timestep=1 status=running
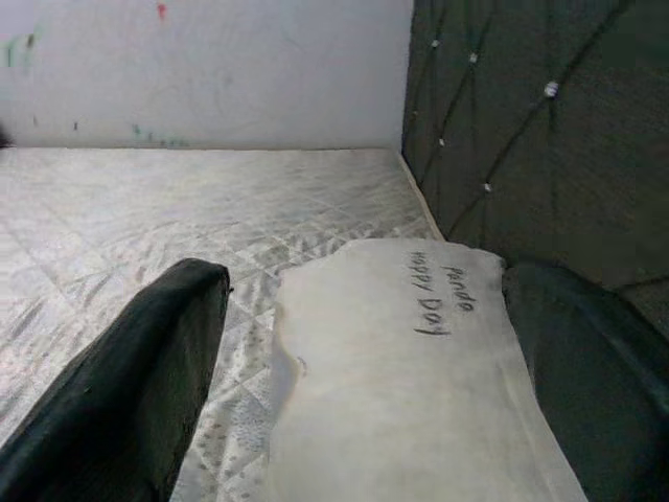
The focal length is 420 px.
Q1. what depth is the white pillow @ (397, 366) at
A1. 375mm

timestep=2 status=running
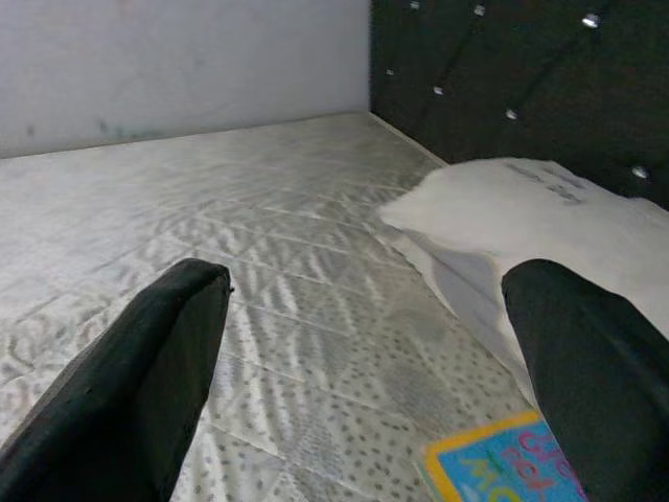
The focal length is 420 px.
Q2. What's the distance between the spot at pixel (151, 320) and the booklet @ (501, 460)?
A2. 469mm

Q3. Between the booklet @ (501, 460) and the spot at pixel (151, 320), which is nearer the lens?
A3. The spot at pixel (151, 320)

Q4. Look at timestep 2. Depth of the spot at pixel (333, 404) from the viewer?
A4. 501mm

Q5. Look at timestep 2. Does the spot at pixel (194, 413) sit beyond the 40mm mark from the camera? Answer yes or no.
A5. Yes

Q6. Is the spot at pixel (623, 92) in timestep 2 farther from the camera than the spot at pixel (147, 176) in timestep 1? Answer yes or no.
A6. No

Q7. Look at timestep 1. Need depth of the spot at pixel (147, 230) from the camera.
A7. 892mm

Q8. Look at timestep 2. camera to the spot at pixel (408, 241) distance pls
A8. 675mm

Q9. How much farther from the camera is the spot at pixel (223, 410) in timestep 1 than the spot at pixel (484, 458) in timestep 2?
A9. 87mm

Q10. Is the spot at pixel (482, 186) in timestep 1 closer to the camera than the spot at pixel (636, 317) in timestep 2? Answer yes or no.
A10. No

